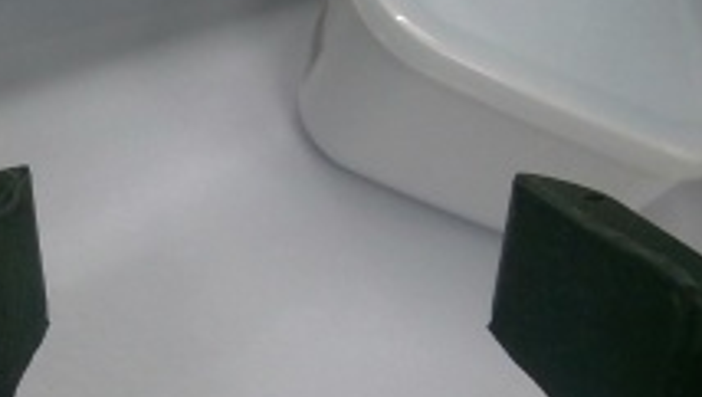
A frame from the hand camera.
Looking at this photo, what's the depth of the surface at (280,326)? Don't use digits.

eight inches

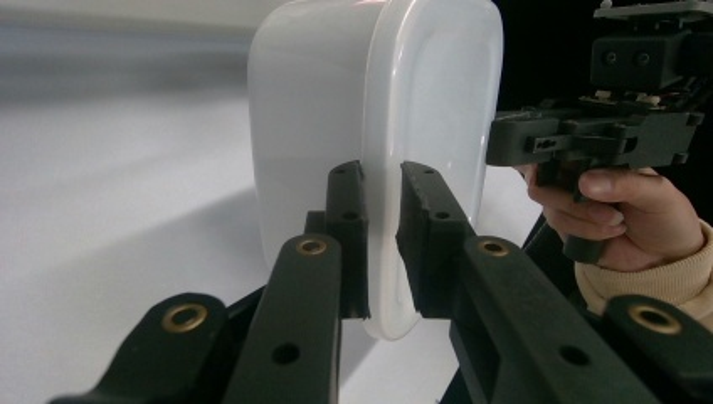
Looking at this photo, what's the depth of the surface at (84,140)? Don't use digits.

seven inches

